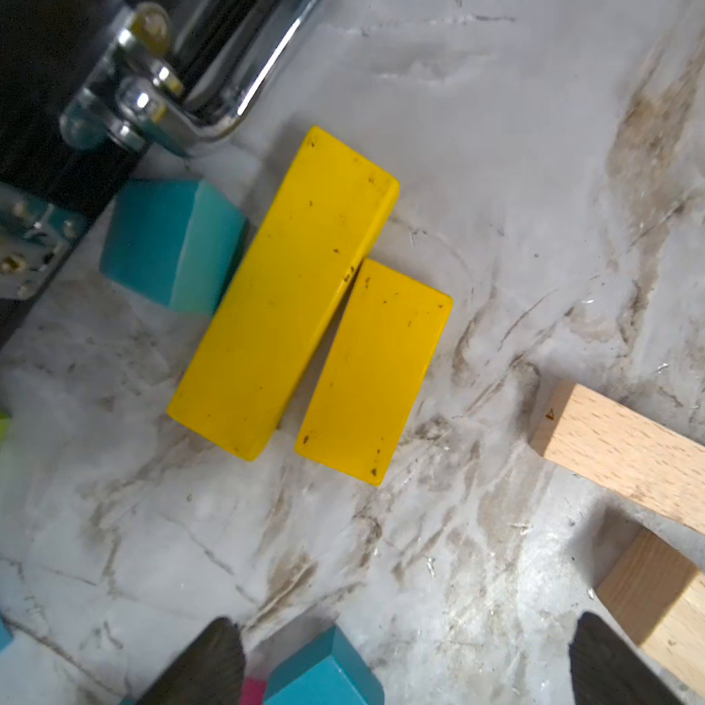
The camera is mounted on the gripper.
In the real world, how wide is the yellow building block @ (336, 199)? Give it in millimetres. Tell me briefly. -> The yellow building block @ (336, 199) is roughly 29 millimetres across.
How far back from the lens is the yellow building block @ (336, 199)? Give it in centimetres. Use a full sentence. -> The yellow building block @ (336, 199) lies at roughly 12.9 centimetres from the camera.
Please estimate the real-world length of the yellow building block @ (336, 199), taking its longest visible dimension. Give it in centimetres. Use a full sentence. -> The actual length of the yellow building block @ (336, 199) is close to 8.9 centimetres.
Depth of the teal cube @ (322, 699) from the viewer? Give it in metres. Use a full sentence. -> In camera coordinates, the teal cube @ (322, 699) has a depth of 0.146 metres.
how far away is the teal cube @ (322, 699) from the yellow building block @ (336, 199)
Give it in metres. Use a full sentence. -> In the real scene, the yellow building block @ (336, 199) and the teal cube @ (322, 699) are separated by 0.146 metres, point to point.
